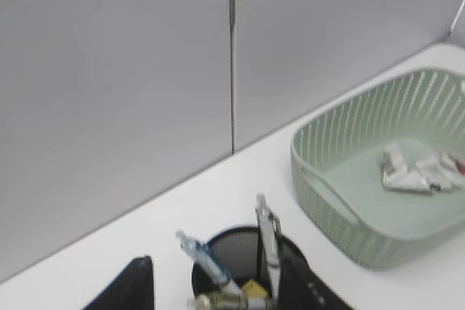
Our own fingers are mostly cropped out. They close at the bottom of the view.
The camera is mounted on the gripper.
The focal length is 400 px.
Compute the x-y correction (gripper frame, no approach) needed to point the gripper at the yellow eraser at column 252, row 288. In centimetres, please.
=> right: 3.4, then down: 12.8
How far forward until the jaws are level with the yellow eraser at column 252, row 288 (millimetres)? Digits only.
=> 178
